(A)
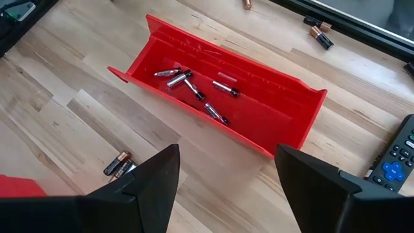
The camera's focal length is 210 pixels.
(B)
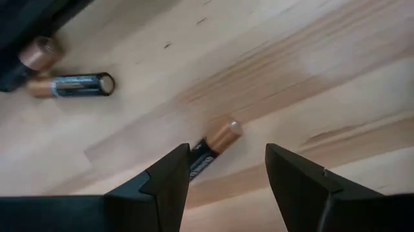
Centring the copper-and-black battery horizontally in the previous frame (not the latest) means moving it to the left.
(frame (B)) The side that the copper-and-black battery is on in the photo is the left.
